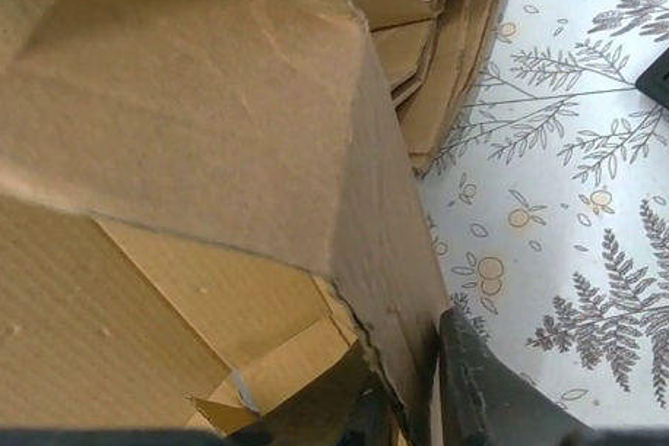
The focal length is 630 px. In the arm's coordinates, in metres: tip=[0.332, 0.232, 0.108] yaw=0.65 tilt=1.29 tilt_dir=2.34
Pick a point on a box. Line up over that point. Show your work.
Box: at (117, 62)
Going straight down, the gripper lands at: (418, 323)
Error right in the picture ≈ -0.006 m
Error up in the picture ≈ 0.015 m
Picture right, in the arm's axes = (cos(yaw), sin(yaw)) = (cos(0.65), sin(0.65)) = (0.796, 0.605)
Picture up, in the arm's axes = (-sin(yaw), cos(yaw)) = (-0.605, 0.796)
Move = error right * picture right + error up * picture up = -0.006 * (0.796, 0.605) + 0.015 * (-0.605, 0.796) = (-0.014, 0.008) m
New position = tip + move = (0.332, 0.232) + (-0.014, 0.008) = (0.318, 0.240) m
Length of the move = sqrt((-0.014)^2 + 0.008^2) = 0.016 m
Lined up already (within 0.02 m)? 0.016 < 0.02, so yes
